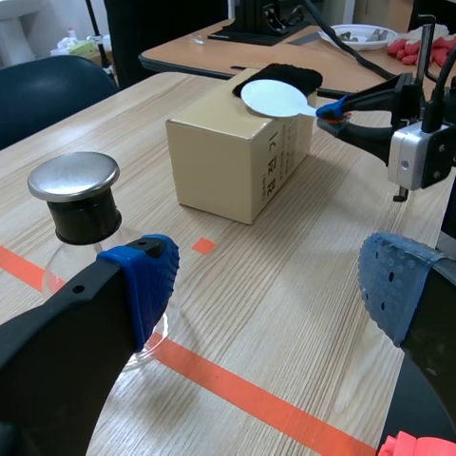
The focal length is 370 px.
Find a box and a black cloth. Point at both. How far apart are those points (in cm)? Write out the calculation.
Box: pixel (235, 156), depth ≈ 35.8 cm
Black cloth: pixel (142, 24), depth ≈ 110.5 cm
Gap in the image plane ≈ 62.5 cm
Depth gap = 110.5 − 35.8 = 74.7 cm
Straight-line distance = √(gap in the image plane² + depth gap²) = √(62.5² + 74.7²) = 97.4 cm
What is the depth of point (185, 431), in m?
0.251
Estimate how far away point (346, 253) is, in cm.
37.2
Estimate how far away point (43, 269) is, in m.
0.368
